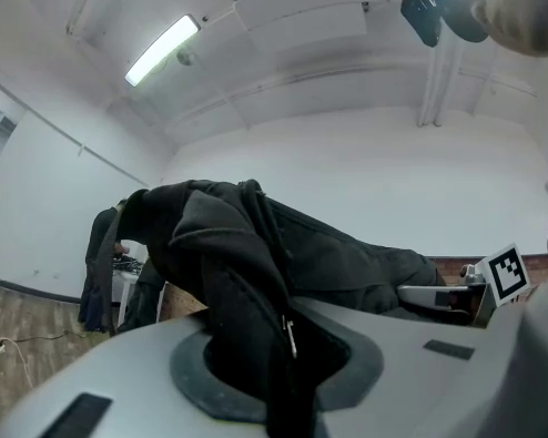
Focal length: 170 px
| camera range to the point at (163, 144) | 249.0 centimeters. |
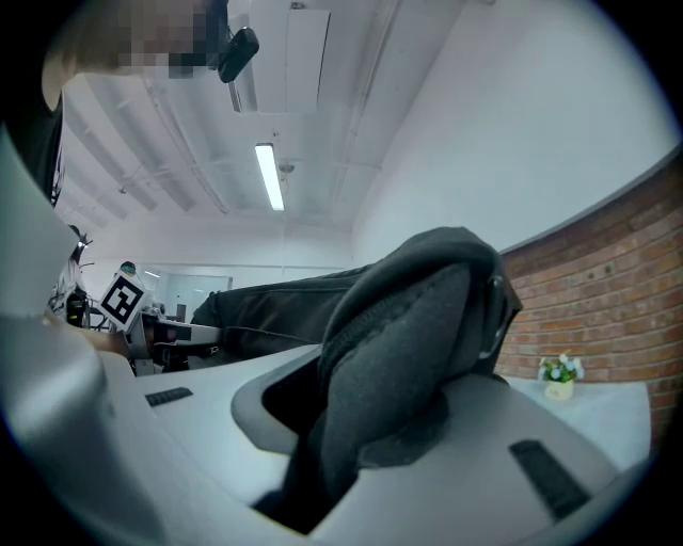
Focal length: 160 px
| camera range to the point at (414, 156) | 119.2 centimeters. |
